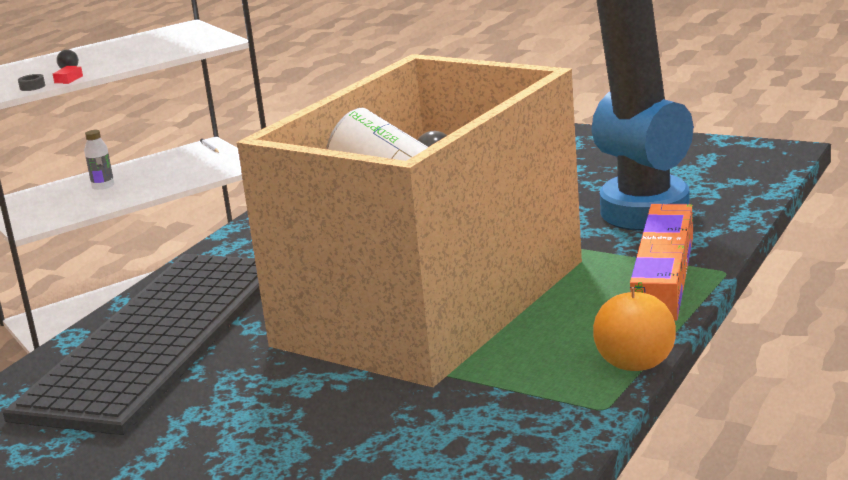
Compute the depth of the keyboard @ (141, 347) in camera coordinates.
1.37 m
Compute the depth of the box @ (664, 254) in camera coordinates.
1.39 m
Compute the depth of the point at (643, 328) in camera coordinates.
1.22 m
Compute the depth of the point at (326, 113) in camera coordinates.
1.38 m
